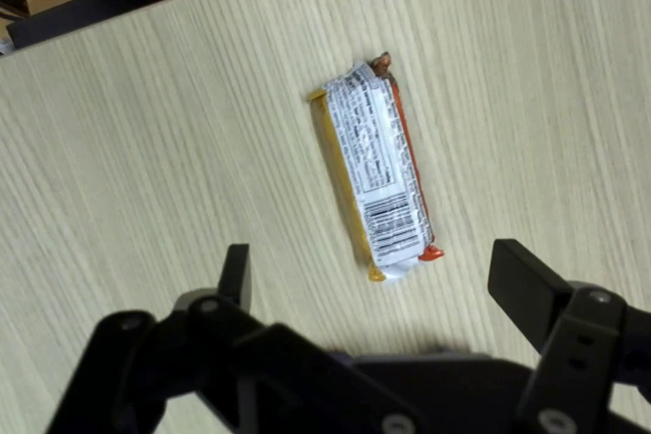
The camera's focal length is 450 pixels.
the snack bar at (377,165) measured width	44 millimeters.
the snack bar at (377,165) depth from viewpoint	239 millimeters.
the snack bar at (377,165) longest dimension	119 millimeters.
